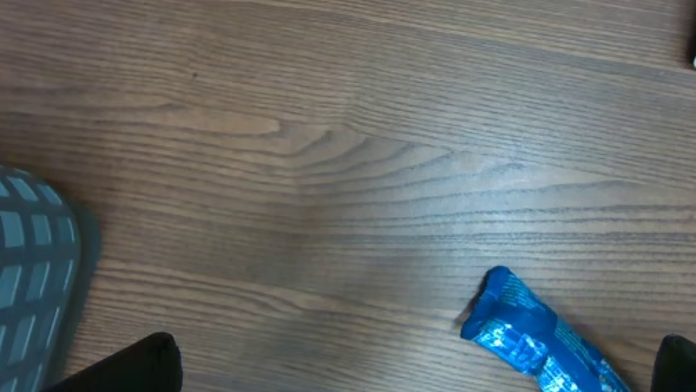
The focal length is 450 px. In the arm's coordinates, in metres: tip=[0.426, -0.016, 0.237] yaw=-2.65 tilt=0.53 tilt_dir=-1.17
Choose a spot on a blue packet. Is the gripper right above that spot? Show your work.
Blue packet: at (512, 324)
Spot straight below the gripper: (390, 269)
Offset right in the image ≈ 0.084 m
Offset up in the image ≈ -0.035 m
Image right, in the arm's axes = (cos(yaw), sin(yaw)) = (cos(-2.65), sin(-2.65)) = (-0.882, -0.472)
Image up, in the arm's axes = (-sin(yaw), cos(yaw)) = (0.472, -0.882)
Move = offset right × image right + offset up × image up = 0.084 × (-0.882, -0.472) + (-0.035) × (0.472, -0.882) = (-0.091, -0.009) m
Target = tip + move = (0.426, -0.016) + (-0.091, -0.009) = (0.335, -0.025) m
Length of the move = √((-0.091)² + (-0.009)²) = 0.091 m
Lined up (within 0.02 m)? 0.091 ≥ 0.02, so no
